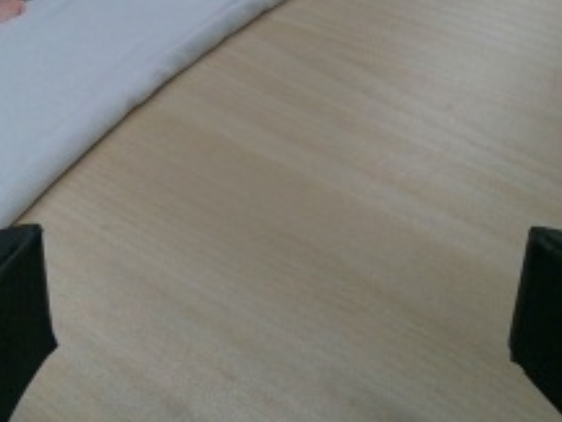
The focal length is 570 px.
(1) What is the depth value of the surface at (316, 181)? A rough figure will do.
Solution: 7in
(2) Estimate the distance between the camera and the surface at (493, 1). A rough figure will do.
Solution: 10in
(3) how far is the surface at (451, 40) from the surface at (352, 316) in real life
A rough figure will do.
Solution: 5in
